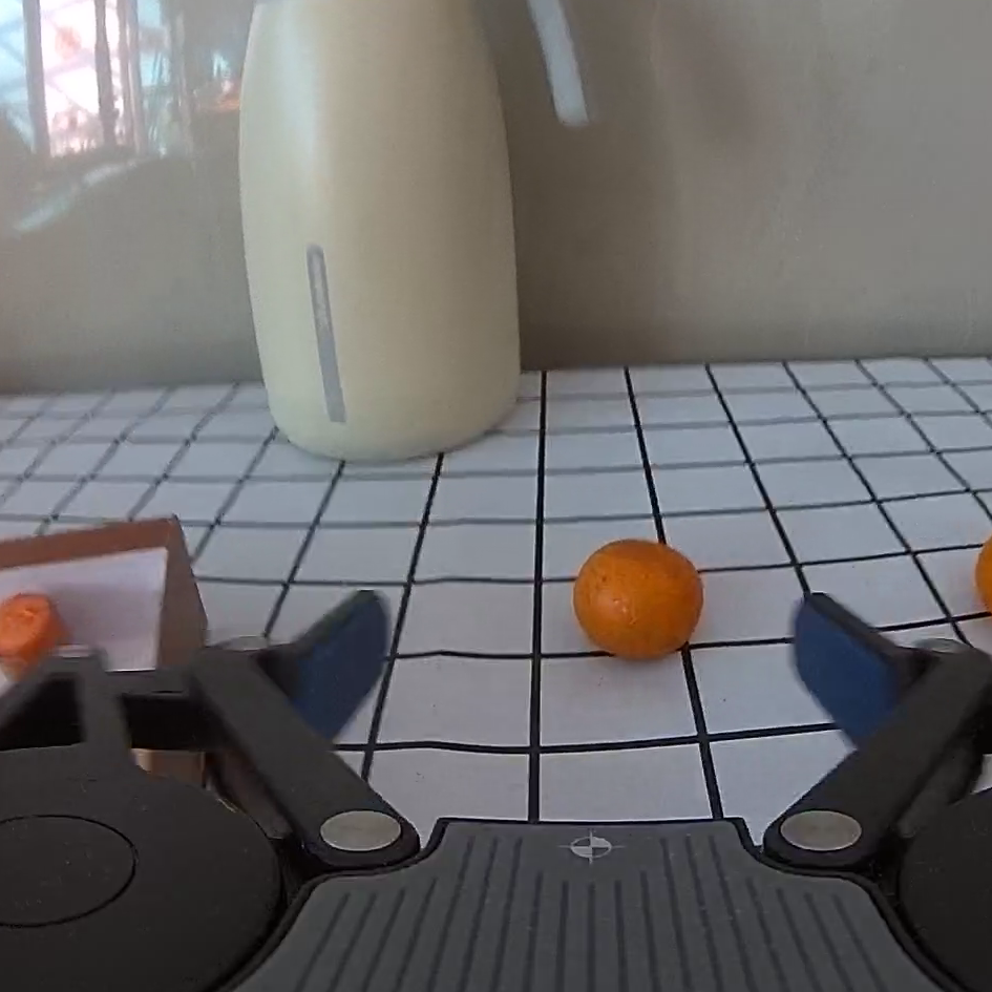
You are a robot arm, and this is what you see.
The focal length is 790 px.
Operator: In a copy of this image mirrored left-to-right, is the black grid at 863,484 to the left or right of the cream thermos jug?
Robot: left
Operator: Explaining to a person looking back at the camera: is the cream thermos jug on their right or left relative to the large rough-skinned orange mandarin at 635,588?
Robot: right
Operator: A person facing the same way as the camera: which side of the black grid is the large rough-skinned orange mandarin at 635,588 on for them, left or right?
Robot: left
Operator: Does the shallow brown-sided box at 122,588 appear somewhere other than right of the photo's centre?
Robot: yes
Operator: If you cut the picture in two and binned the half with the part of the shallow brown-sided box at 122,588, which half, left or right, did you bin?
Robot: left
